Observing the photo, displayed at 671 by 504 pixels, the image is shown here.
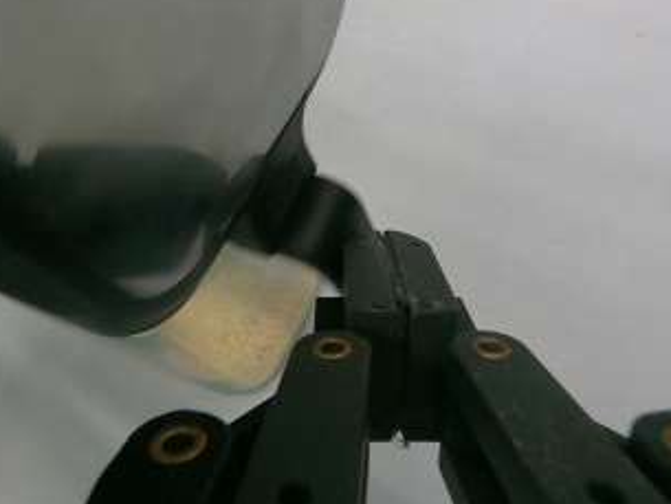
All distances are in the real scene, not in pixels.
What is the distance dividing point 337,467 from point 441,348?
0.034 meters

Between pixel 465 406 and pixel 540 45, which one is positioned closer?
pixel 465 406

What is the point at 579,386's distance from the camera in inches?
5.05

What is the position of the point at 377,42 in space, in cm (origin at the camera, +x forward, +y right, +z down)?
(21.7, 1.9, -9.5)

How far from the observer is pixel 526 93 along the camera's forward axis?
0.595ft

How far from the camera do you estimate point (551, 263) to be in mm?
147

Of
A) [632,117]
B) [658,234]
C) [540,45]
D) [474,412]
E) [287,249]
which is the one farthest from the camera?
[540,45]

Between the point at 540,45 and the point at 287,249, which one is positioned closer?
the point at 287,249

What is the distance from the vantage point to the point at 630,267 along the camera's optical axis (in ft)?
0.460

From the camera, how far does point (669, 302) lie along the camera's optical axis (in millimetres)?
133

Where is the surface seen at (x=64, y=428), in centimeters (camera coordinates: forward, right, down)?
(16.2, -9.1, 5.9)

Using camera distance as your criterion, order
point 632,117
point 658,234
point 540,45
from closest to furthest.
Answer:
point 658,234 < point 632,117 < point 540,45

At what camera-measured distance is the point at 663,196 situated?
0.485 feet

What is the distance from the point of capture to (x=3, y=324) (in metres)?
0.191

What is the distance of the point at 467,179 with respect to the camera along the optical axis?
0.169 m

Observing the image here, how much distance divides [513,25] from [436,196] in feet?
0.302

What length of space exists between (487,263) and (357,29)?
0.447 feet

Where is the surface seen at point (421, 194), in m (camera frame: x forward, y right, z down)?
(0.171, 0.031, -0.021)

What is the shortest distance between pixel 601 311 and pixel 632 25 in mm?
123

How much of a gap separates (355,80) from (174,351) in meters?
0.134

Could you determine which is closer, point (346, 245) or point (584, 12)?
point (346, 245)

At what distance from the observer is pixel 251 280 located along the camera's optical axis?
170 millimetres

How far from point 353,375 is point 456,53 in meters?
0.177
